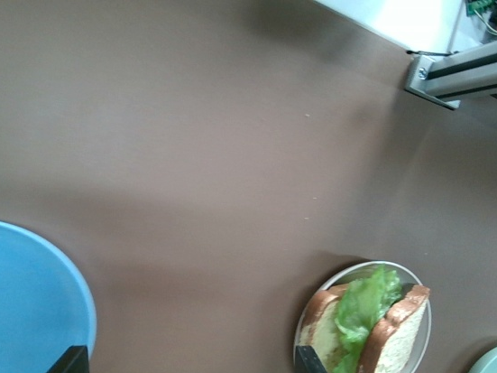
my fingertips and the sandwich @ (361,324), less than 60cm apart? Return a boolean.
true
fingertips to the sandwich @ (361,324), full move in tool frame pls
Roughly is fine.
Measured from the fingertips in the gripper's own frame, the sandwich @ (361,324) lies 17cm right, 7cm down and 22cm forward.
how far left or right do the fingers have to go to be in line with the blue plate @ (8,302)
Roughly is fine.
18cm left to line up with the blue plate @ (8,302).
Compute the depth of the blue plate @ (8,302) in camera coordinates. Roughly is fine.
Looks like 32cm.
